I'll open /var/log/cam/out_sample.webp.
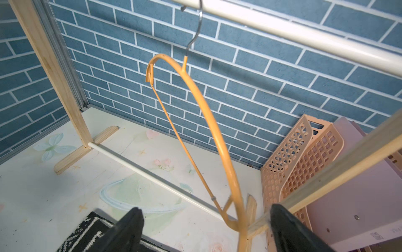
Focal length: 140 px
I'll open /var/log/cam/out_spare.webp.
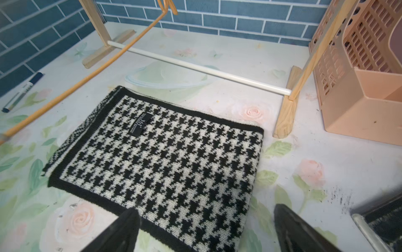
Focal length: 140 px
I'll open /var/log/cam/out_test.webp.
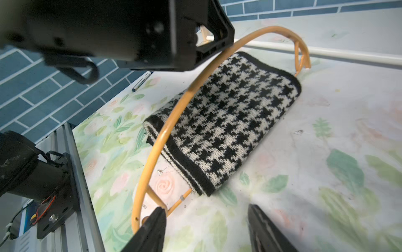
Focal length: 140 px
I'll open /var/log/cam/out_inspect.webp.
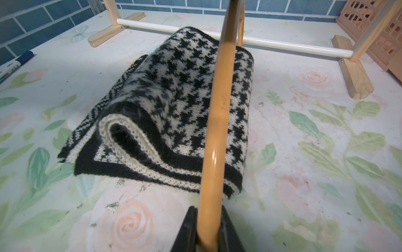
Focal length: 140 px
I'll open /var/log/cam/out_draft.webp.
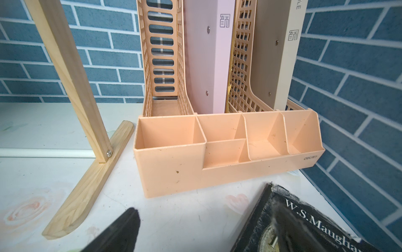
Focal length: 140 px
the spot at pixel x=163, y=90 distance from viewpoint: 0.46 metres
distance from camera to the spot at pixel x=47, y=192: 0.21 metres
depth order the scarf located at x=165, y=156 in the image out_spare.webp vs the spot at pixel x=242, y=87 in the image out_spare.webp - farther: The spot at pixel x=242, y=87 in the image out_spare.webp
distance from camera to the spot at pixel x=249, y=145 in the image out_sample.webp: 0.57 metres
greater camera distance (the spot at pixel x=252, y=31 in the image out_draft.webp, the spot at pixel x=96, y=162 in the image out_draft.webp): The spot at pixel x=252, y=31 in the image out_draft.webp
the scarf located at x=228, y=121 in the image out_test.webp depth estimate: 0.20 metres
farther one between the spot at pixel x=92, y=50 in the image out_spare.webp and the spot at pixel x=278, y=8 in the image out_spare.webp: The spot at pixel x=92, y=50 in the image out_spare.webp
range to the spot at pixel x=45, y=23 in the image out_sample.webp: 0.44 metres
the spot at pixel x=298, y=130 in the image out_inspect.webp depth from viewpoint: 0.21 metres
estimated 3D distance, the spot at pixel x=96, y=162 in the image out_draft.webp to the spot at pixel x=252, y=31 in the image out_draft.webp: 0.39 metres
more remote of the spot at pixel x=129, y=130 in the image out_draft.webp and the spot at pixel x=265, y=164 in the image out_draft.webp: The spot at pixel x=129, y=130 in the image out_draft.webp
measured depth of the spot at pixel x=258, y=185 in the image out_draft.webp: 0.25 metres
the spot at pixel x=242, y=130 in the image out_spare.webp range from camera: 0.28 metres
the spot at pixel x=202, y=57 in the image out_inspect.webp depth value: 0.22 metres
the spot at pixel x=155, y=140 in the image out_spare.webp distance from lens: 0.28 metres
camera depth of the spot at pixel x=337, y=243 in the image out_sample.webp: 0.34 metres
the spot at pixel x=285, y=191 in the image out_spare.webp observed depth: 0.24 metres
